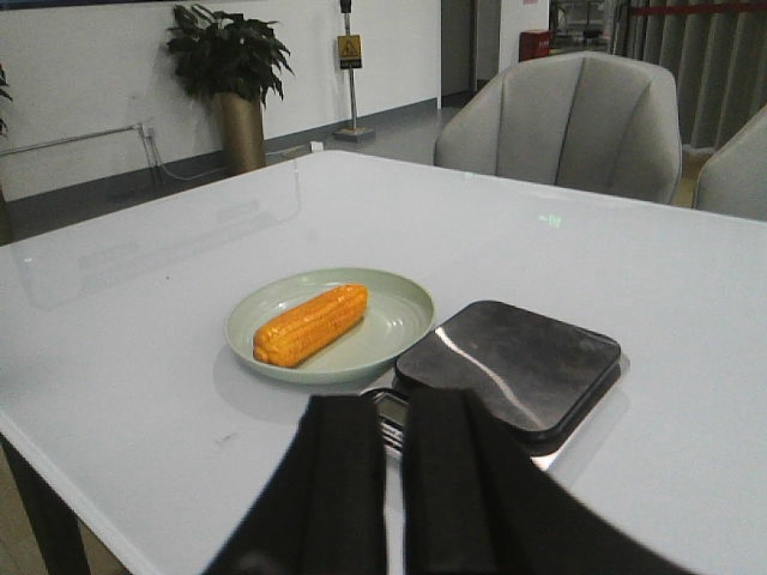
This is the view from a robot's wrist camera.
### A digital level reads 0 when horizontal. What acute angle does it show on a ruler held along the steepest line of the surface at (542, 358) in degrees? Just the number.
0

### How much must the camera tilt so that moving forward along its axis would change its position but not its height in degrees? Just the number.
27

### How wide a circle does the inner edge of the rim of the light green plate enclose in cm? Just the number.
19.2

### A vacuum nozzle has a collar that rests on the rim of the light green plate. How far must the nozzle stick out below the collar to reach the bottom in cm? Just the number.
2.1

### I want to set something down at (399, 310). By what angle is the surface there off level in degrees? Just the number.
10

